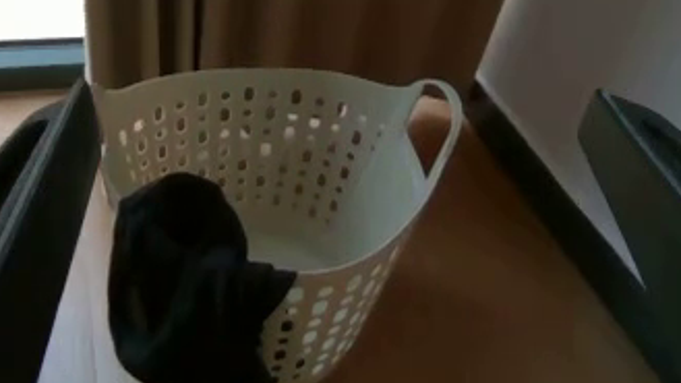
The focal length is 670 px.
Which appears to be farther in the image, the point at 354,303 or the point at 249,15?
the point at 249,15

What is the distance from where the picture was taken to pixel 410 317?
3.510 feet

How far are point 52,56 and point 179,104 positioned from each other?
49.3 centimetres

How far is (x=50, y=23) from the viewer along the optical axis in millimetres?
1364

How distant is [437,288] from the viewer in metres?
1.129

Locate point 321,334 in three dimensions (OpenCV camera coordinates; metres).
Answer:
(-0.024, 0.171, 0.819)

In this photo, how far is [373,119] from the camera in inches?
37.44

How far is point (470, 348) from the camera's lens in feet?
3.416

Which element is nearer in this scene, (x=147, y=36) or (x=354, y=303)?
(x=354, y=303)

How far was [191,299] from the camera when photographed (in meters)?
0.695

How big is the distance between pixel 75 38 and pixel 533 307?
1062mm

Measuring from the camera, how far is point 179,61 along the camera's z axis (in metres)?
1.157

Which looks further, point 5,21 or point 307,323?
point 5,21

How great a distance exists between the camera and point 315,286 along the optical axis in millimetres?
734

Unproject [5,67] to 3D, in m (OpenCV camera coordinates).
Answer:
(-0.658, -0.243, 1.252)

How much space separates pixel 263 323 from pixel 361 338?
0.301 metres

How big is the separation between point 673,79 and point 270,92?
0.586m

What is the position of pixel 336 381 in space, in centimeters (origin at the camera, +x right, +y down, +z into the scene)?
(-0.8, 26.4, 95.3)

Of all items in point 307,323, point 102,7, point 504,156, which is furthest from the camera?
point 504,156

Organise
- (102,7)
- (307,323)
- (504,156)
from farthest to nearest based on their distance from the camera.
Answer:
1. (504,156)
2. (102,7)
3. (307,323)

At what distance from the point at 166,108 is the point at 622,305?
2.602 ft

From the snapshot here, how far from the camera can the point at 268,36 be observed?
1205 millimetres

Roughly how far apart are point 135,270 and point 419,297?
0.538 metres
